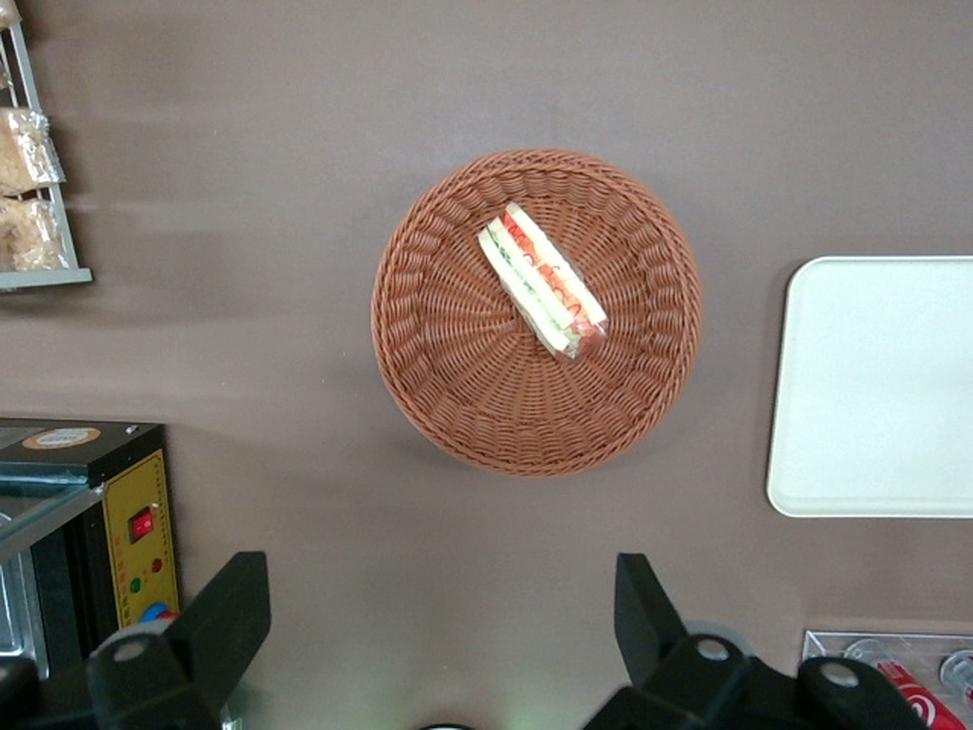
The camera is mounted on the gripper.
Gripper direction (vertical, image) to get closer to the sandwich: up.
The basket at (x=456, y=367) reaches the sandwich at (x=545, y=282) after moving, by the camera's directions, 7.7cm right, 6.8cm up and 10.6cm back.
